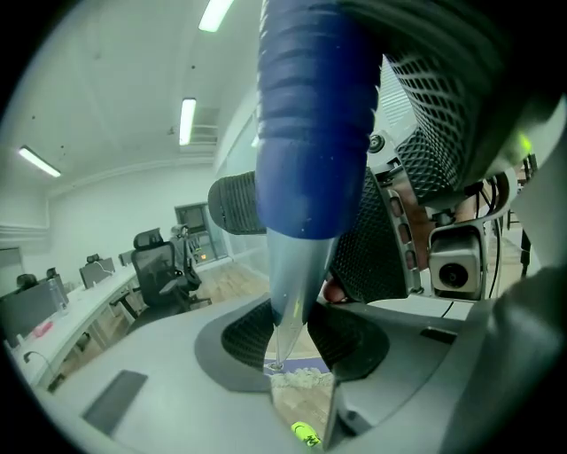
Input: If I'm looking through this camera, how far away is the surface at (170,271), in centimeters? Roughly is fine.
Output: 99 cm, roughly.
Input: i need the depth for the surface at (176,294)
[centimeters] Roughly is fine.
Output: 82 cm from the camera.
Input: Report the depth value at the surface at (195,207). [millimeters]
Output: Somewhere near 3392 mm.
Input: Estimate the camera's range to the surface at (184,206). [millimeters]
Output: Depth: 3057 mm.
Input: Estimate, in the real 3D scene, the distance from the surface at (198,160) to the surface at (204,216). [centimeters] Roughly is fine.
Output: Best guess: 160 cm.
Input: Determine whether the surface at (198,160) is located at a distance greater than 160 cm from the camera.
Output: Yes
